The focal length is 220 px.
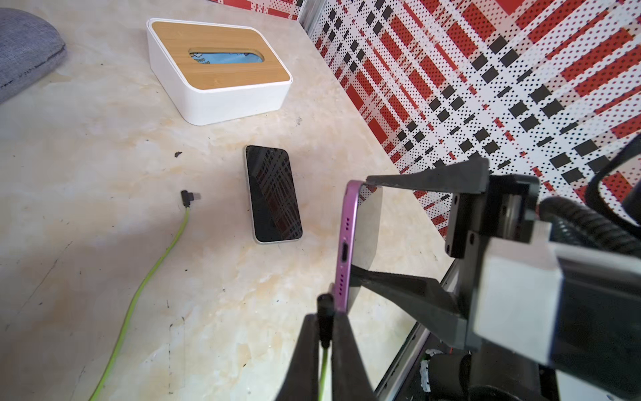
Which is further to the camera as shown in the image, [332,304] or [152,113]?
[152,113]

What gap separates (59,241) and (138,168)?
0.10m

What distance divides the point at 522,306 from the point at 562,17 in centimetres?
50.5

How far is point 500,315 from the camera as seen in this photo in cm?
8.1

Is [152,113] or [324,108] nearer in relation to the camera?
[152,113]

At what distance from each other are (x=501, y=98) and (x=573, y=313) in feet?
1.62

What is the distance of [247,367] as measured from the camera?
23.6 cm

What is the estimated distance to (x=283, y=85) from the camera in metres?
0.38

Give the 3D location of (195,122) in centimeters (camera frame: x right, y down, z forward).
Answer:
(-18.4, -10.1, 32.4)

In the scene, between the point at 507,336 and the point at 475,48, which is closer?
the point at 507,336

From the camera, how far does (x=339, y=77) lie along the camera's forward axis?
0.67 metres

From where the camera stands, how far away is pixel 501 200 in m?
0.15

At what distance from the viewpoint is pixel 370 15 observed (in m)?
0.55

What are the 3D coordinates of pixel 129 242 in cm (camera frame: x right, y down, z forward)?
(-20.0, 4.3, 23.1)

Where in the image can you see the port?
(346, 251)

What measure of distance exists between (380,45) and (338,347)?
25.19 inches

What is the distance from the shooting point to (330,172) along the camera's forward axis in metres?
0.43

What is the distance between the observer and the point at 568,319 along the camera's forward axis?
0.07m
